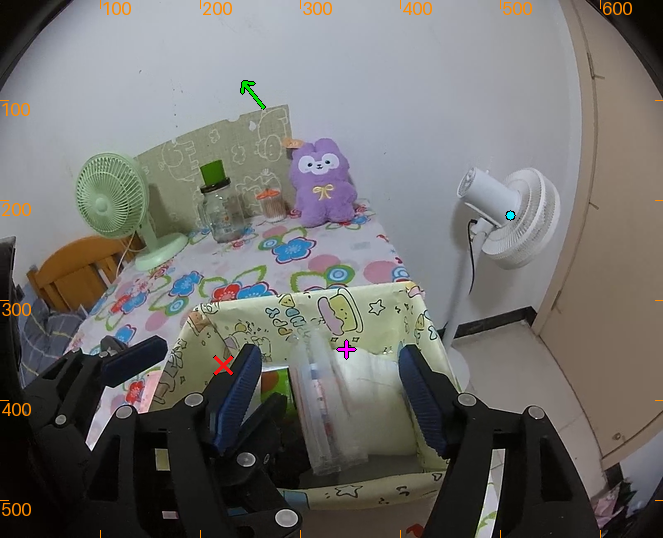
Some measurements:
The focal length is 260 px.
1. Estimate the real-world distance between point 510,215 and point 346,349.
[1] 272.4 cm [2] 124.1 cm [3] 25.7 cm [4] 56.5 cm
[4]
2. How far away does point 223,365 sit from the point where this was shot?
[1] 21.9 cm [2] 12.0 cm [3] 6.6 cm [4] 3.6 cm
[1]
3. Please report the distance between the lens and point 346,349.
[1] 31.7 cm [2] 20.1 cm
[2]
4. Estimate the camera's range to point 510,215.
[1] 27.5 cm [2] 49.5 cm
[2]
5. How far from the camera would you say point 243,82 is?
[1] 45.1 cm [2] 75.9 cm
[1]
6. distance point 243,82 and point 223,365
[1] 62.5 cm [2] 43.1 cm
[1]
